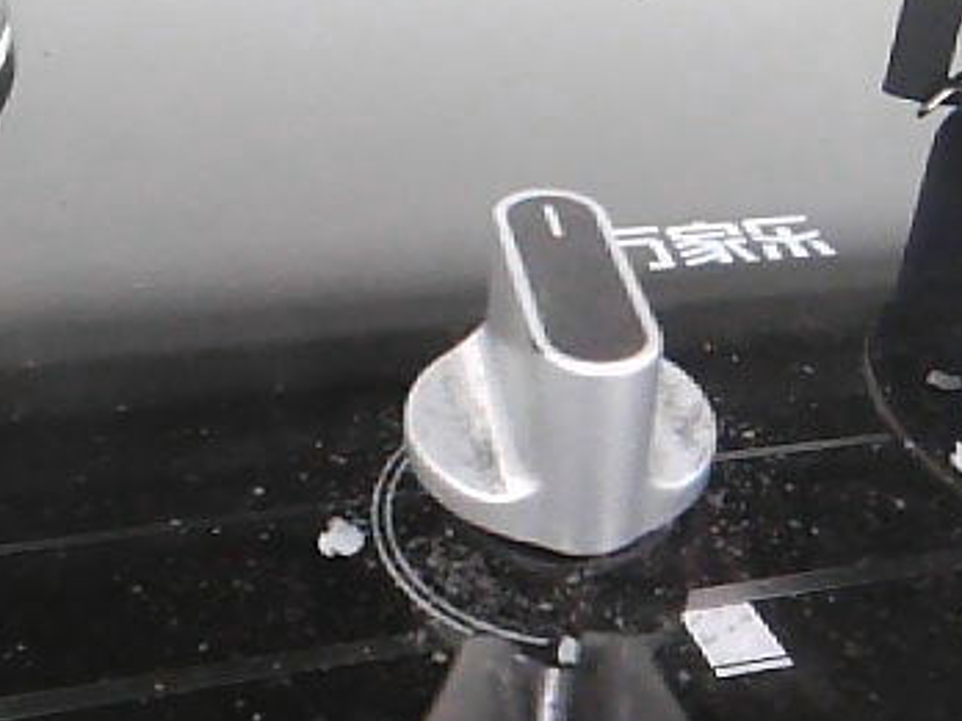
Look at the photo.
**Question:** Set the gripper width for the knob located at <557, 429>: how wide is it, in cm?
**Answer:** 3.7

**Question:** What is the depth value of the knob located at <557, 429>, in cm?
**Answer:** 16.7

